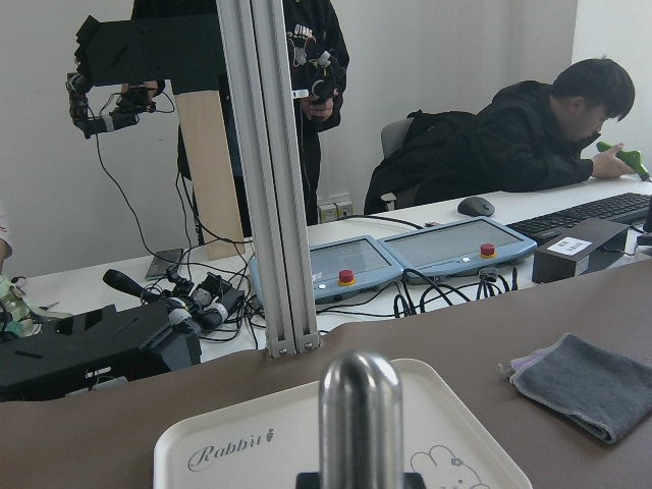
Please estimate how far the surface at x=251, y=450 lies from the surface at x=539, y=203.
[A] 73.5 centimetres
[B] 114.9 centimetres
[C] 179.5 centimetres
[B] 114.9 centimetres

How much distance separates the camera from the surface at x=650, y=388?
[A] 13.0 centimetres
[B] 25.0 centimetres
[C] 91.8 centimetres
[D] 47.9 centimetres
[D] 47.9 centimetres

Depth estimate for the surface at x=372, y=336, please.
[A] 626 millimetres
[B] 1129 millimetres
[A] 626 millimetres

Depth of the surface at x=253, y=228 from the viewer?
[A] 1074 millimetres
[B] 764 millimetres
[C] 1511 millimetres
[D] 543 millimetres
[D] 543 millimetres

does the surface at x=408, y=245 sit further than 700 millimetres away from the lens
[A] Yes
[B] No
[A] Yes

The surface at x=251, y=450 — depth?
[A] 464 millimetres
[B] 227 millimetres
[A] 464 millimetres

